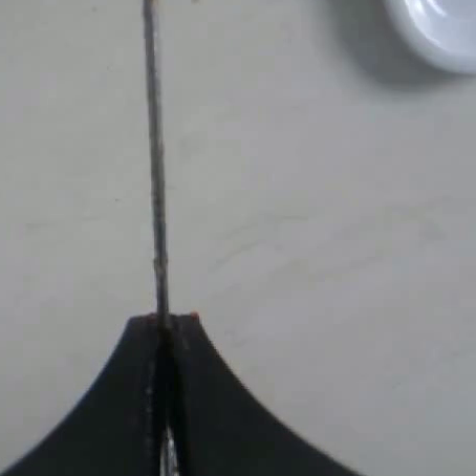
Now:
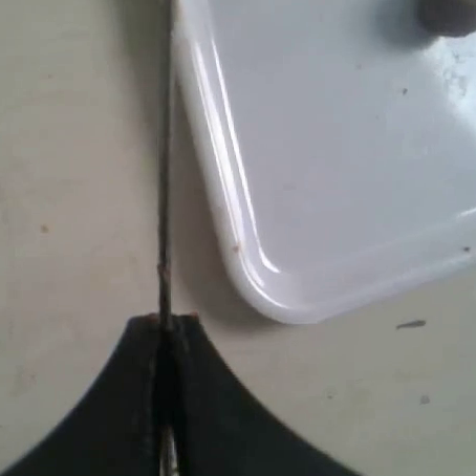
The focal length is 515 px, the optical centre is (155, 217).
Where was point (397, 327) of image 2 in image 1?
out of view
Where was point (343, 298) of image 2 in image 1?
out of view
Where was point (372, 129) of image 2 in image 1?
out of view
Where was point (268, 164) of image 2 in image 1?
out of view
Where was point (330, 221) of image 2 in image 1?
out of view
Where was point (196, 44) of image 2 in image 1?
out of view
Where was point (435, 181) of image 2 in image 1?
out of view
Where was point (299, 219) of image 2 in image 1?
out of view
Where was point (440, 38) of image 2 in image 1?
out of view
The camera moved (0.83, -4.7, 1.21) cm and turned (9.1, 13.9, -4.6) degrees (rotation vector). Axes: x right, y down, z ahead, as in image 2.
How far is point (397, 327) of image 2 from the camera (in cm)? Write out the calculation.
Match in image 1: out of view, so can't triangulate
Estimated depth ≈ 20.8 cm
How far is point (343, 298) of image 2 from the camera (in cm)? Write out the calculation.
Match in image 1: out of view, so can't triangulate
Estimated depth ≈ 19.4 cm
